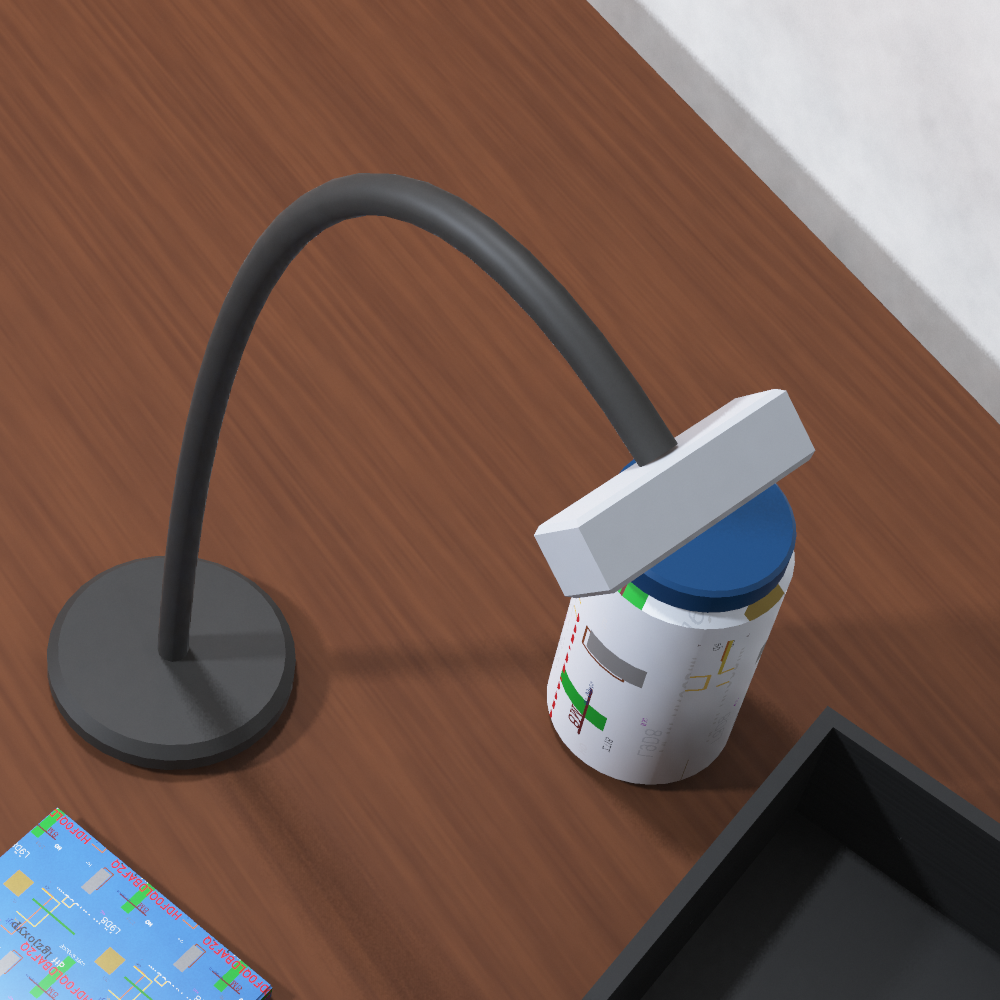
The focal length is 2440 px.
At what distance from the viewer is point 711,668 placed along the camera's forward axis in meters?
1.052

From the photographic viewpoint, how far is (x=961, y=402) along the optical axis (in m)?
1.306

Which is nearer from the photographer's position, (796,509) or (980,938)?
(980,938)

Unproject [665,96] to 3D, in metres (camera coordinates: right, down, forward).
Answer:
(0.096, -0.235, 1.422)

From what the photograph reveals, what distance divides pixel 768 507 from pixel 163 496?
1.038 ft

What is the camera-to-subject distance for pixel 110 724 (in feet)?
3.575

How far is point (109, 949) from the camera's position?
1.032 meters

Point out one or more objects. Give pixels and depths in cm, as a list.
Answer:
- jar (673,649): 103.9 cm

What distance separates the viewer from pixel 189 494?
1010mm

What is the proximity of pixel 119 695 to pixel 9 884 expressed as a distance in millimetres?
102

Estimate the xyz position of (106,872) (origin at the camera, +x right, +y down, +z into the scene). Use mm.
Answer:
(-170, 161, 1054)

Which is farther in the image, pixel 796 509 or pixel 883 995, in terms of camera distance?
pixel 796 509

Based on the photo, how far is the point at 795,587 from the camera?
3.983ft

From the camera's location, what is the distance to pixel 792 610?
120.5 cm

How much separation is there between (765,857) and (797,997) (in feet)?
0.229

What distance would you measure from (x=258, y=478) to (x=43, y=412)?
0.113m

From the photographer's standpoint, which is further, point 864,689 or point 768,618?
point 864,689

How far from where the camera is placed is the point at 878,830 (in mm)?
1099
